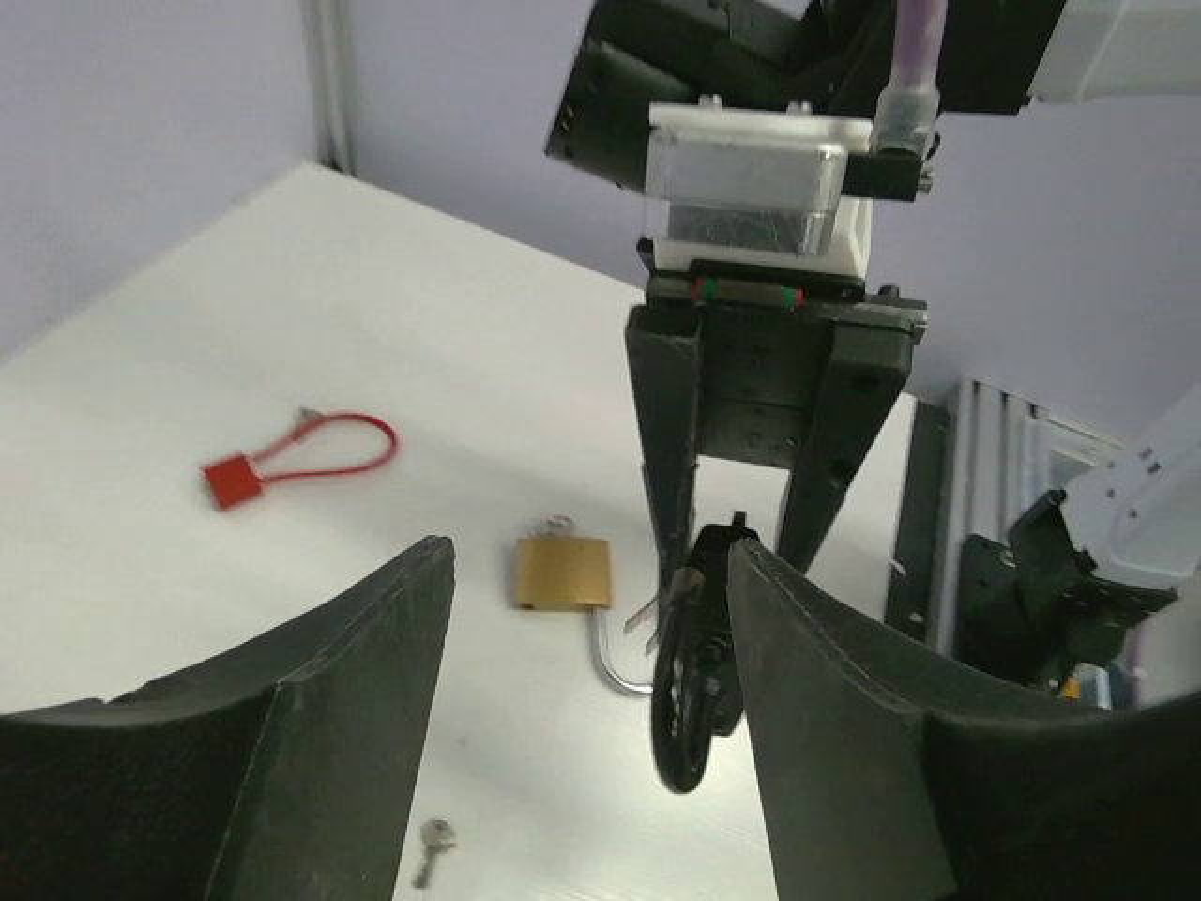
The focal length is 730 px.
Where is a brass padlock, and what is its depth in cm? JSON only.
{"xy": [565, 571], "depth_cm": 50.6}
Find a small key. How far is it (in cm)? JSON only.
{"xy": [436, 834], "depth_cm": 40.2}
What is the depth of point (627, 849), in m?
0.416
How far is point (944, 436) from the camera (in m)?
0.708
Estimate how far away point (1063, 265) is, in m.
0.647
